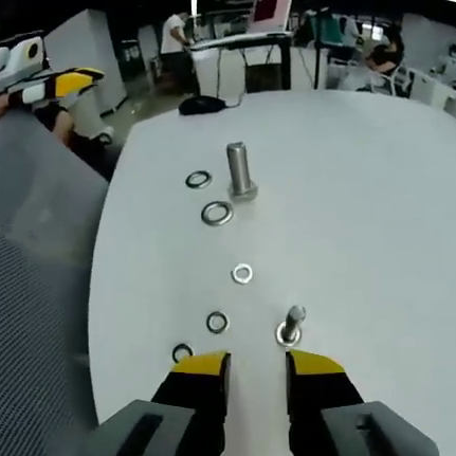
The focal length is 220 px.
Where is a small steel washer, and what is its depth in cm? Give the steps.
Position in the image: (219, 205)
Edges: (201, 213), (233, 213)
Size in pixels = 233 - 201 = 32 px
Physical size: about 3.6 cm
Depth = focal length * physical size / size in pixels = 220 * 3.6 / 32 = 24.8 cm
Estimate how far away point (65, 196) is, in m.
0.23
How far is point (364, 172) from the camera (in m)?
0.27
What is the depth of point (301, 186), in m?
0.26
